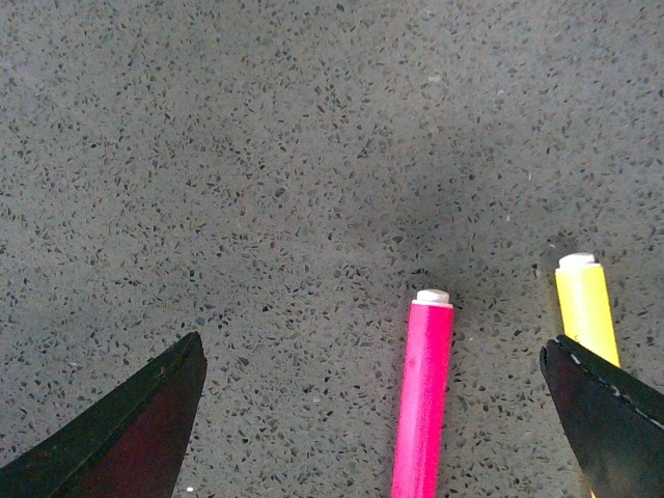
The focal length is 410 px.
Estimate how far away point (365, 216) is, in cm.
16.7
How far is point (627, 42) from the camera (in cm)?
16.4
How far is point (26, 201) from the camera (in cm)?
18.5
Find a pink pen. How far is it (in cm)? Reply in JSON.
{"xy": [425, 405], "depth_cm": 14.5}
